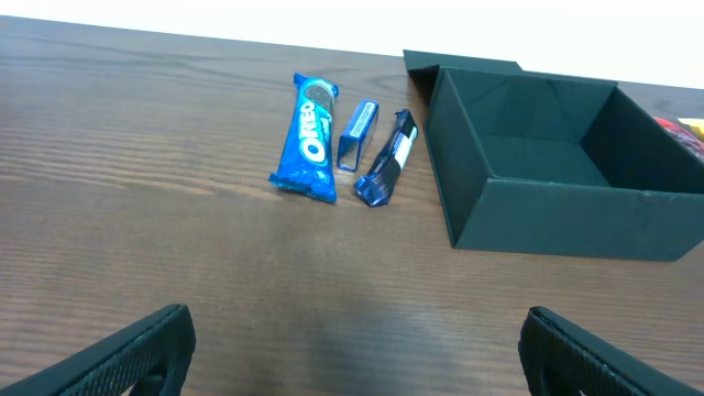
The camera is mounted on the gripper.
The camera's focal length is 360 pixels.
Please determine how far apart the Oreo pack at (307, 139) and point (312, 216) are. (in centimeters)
7.1 centimeters
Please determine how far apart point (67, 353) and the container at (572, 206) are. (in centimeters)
34.6 centimeters
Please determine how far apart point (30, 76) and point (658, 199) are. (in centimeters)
65.0 centimeters
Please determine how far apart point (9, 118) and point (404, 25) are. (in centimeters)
52.9 centimeters
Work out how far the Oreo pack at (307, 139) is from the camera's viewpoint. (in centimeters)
32.6 centimeters
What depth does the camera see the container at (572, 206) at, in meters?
0.258 meters
